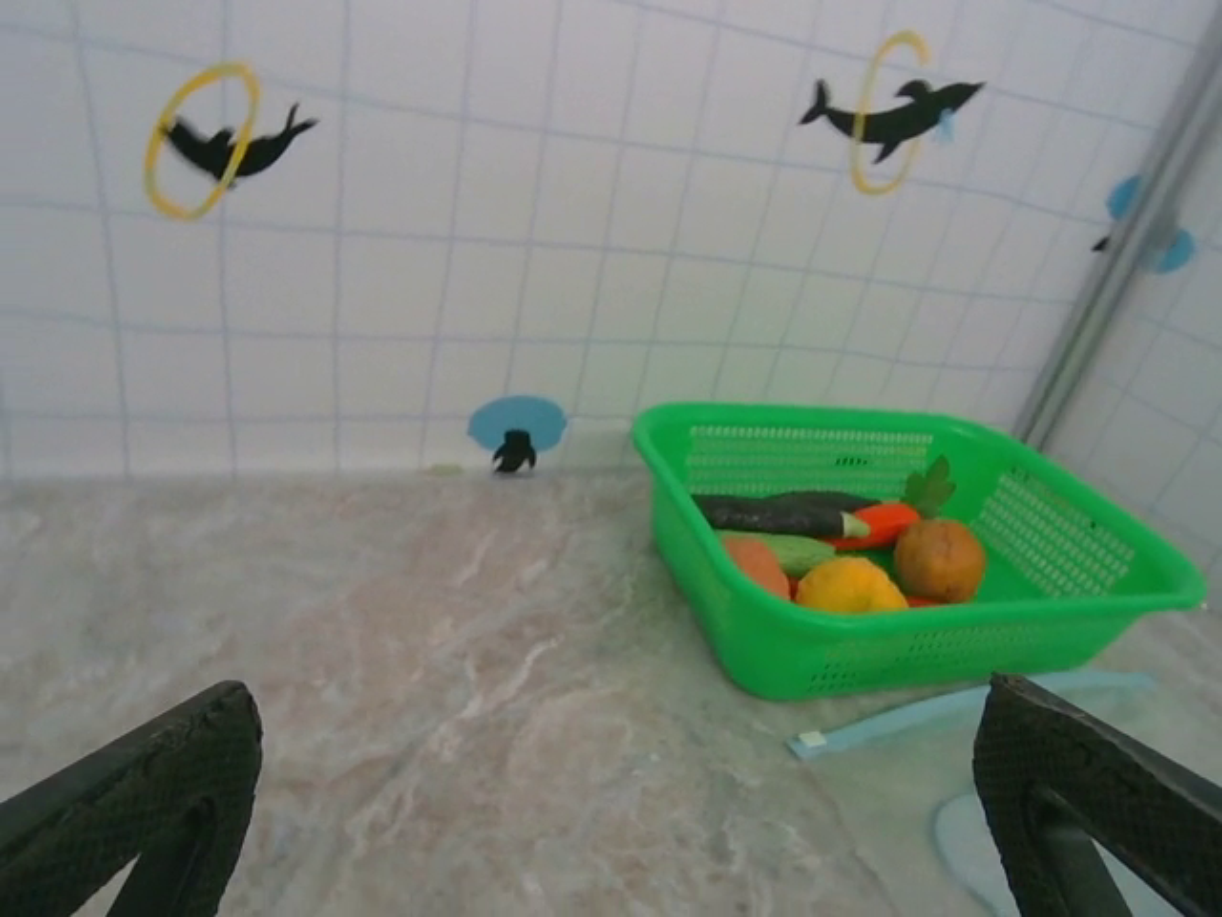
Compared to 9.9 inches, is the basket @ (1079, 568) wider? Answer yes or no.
Yes.
